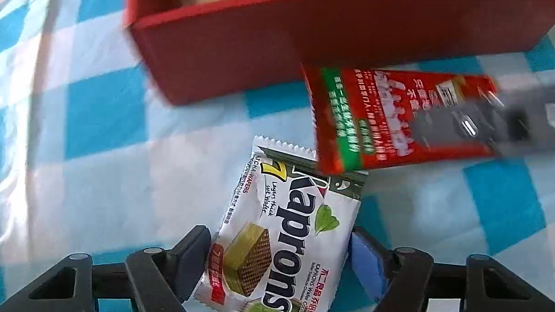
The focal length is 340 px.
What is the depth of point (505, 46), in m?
0.208
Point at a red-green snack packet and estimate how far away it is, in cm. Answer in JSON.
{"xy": [362, 110], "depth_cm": 17.3}
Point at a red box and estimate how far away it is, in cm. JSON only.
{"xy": [225, 46], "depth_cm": 15.0}
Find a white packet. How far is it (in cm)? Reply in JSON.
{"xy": [278, 253], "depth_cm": 14.0}
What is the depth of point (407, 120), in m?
0.173
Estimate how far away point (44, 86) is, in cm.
19.0
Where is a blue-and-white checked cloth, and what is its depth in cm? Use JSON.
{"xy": [69, 154], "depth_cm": 17.5}
